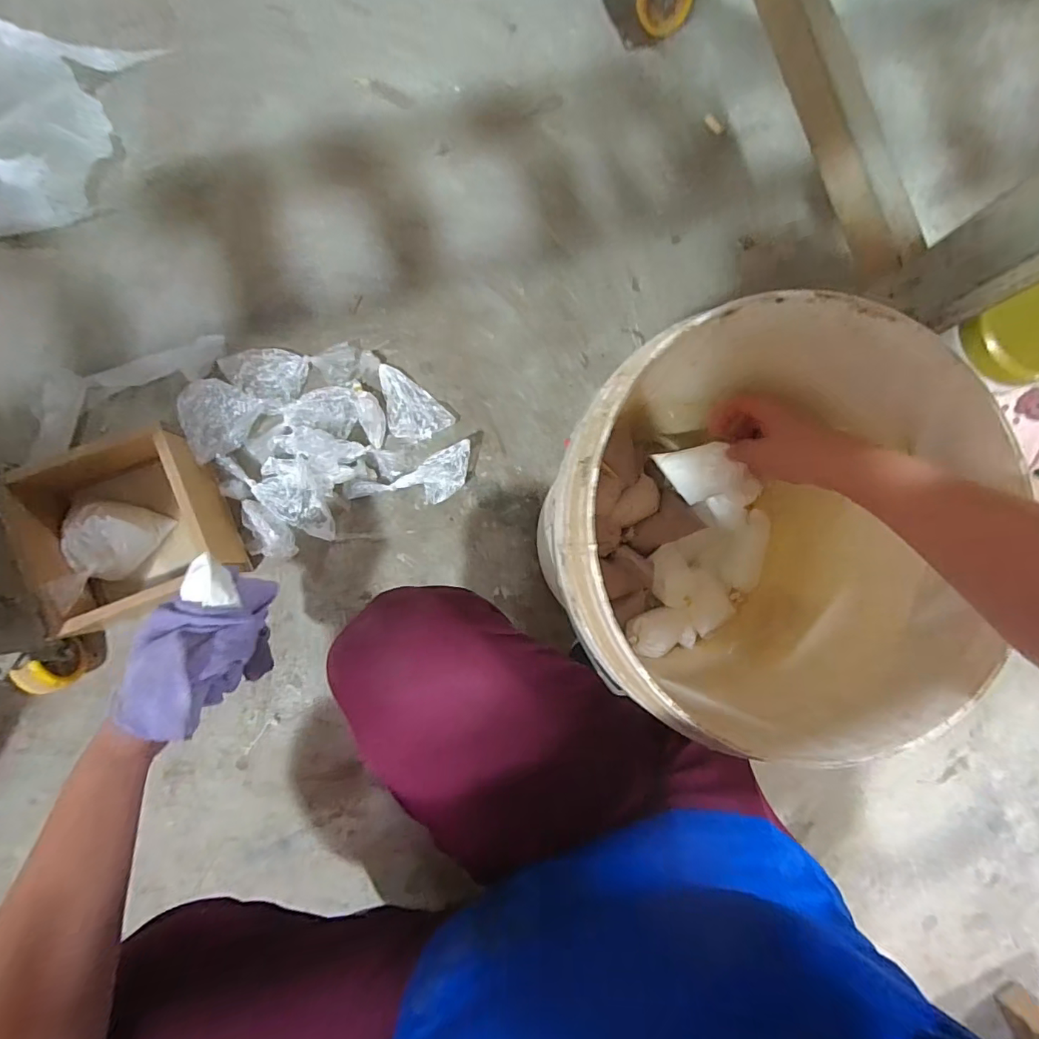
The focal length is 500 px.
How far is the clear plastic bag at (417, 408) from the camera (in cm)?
64.9
